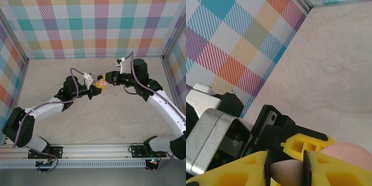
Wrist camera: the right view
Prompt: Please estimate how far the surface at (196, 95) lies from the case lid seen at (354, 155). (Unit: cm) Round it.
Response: I get 12 cm.

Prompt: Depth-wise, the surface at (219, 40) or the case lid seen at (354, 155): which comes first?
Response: The case lid seen at (354, 155) is closer to the camera.

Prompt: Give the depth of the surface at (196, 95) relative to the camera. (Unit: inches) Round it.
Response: 6 in.

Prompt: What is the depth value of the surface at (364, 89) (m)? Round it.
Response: I'd say 0.45 m.

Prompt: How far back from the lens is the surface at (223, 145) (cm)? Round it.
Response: Its depth is about 13 cm.

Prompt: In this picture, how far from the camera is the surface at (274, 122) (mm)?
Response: Its depth is about 195 mm.

